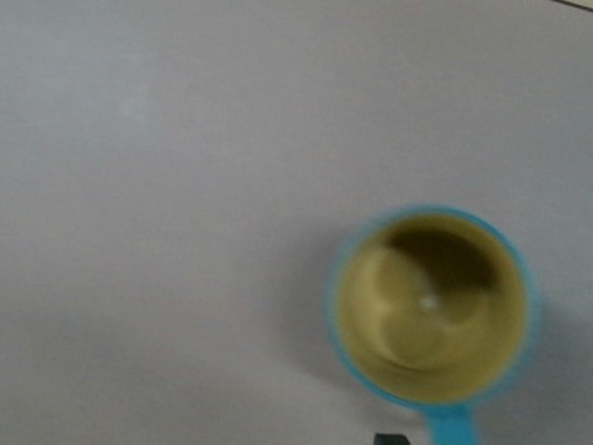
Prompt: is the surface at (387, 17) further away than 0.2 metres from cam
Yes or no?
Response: Yes

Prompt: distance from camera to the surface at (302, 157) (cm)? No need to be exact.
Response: Around 38 centimetres

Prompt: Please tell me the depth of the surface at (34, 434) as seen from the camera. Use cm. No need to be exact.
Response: Around 39 centimetres

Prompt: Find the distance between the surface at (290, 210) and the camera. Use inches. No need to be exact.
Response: Around 15 inches

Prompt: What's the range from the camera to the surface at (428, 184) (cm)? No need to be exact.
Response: Around 37 centimetres

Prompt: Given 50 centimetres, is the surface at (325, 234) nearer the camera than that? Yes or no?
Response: Yes

